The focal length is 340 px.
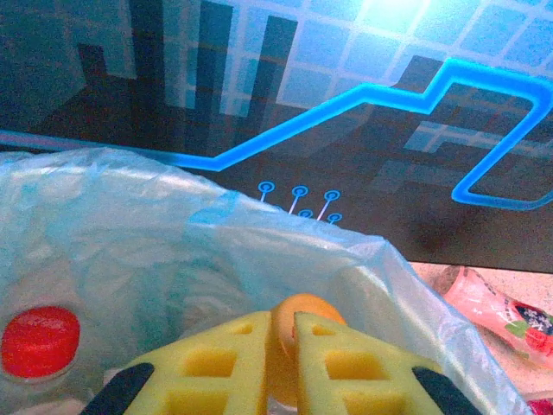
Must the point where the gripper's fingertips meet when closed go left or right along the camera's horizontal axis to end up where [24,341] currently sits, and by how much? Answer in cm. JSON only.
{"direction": "left", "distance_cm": 11.1}

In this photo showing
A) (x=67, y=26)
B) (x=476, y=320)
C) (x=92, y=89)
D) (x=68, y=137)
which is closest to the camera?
(x=67, y=26)

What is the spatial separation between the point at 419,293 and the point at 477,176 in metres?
0.30

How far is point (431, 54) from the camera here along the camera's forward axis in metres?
0.24

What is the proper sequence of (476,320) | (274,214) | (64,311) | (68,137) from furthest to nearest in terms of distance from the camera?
(476,320), (68,137), (64,311), (274,214)

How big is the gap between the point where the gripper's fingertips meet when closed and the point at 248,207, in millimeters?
52

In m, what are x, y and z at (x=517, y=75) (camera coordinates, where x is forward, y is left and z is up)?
(0.257, -0.186, 0.101)

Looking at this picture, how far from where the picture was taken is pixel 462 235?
44.8 cm

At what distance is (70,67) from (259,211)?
0.21m

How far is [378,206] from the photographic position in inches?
15.32

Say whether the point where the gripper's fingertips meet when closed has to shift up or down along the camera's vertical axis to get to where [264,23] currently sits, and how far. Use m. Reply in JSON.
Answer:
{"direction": "up", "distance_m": 0.155}

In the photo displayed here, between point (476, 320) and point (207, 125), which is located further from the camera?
point (476, 320)

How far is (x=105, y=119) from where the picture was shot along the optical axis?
27.7 centimetres

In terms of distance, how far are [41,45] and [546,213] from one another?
54.0 cm

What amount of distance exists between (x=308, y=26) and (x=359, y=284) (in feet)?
0.59

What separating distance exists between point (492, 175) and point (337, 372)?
0.36 m

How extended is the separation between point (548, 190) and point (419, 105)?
0.22 meters

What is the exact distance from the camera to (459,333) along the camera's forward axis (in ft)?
0.34

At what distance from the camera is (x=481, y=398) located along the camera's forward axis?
9.4 cm

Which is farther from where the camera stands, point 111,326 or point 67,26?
point 67,26

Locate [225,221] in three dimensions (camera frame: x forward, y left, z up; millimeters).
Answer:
(129, 20, -6)

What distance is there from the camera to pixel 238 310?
0.541 ft

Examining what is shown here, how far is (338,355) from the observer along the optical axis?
0.228ft

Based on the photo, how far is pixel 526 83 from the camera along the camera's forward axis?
0.863 ft

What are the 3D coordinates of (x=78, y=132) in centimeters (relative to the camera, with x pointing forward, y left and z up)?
(28.6, 17.0, 6.4)

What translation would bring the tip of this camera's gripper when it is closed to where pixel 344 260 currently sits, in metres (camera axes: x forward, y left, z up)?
(0.027, -0.023, 0.015)

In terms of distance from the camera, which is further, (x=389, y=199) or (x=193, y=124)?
(x=389, y=199)
